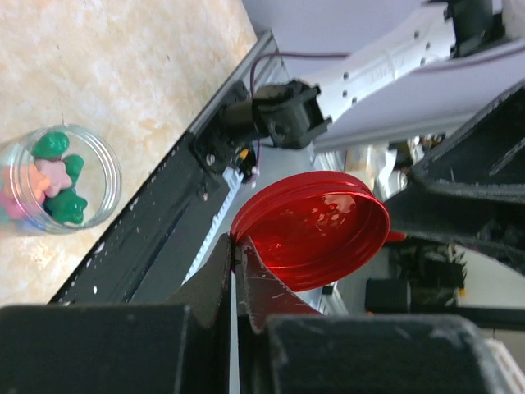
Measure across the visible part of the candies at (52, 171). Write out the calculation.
Physical span ≈ 2.0 cm
Edges: (49, 160), (59, 191)
Apparent span = sqrt((59 - 49)^2 + (191 - 160)^2) = 33 px
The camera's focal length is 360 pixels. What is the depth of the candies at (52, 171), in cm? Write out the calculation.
Depth = focal length * physical span / apparent span = 360 * 2.0 / 33 = 21.8 cm
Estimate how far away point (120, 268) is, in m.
0.362
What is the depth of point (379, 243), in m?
0.149
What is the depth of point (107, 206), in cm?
22.2
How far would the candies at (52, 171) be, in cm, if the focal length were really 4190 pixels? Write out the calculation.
Depth = focal length * physical span / apparent span = 4190 * 2.0 / 33 = 253.9 cm
